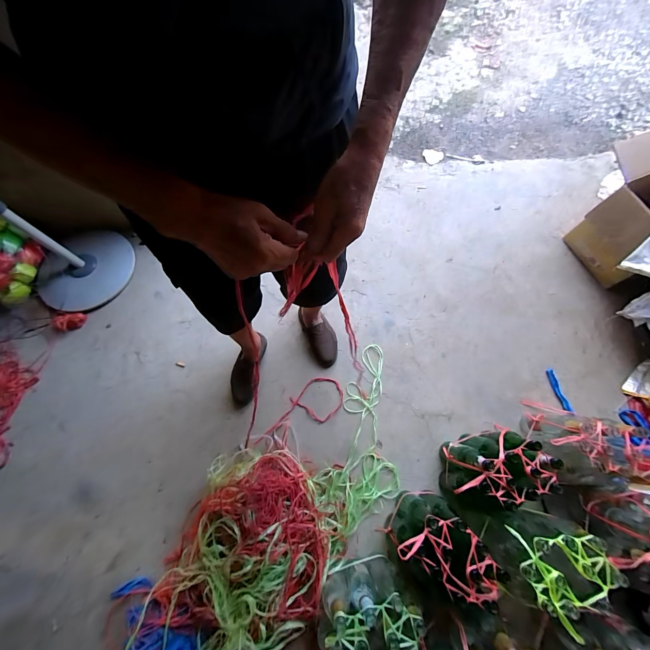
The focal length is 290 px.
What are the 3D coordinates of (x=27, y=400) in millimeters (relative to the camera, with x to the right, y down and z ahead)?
(-1236, 313, 1217)

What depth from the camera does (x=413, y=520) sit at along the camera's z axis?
0.847 metres

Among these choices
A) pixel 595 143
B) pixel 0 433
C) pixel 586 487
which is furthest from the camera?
pixel 595 143

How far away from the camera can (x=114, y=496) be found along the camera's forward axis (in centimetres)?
107.3

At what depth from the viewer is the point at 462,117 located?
72.78 inches

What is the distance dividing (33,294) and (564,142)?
9.736ft

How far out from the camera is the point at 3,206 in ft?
3.174

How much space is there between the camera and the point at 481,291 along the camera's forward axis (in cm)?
130.5

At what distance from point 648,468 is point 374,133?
1.171 meters

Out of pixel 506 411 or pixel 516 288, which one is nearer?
pixel 506 411

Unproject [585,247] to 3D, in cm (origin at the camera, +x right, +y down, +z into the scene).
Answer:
(118.4, -35.4, 133.3)

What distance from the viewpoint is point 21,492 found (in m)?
1.107

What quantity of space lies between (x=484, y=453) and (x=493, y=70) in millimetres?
2580

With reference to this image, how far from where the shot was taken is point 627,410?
1.151 meters

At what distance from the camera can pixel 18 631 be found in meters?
1.025

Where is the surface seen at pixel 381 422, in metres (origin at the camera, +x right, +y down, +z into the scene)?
(0.214, 0.365, 1.101)

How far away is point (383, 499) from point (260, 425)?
0.513m

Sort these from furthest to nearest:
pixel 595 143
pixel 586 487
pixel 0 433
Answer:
pixel 595 143, pixel 0 433, pixel 586 487

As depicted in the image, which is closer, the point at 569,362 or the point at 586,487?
the point at 586,487

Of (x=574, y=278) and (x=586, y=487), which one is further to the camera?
(x=574, y=278)

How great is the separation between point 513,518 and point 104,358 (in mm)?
1619

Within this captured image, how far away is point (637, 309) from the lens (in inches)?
43.49

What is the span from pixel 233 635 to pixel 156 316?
113.7cm
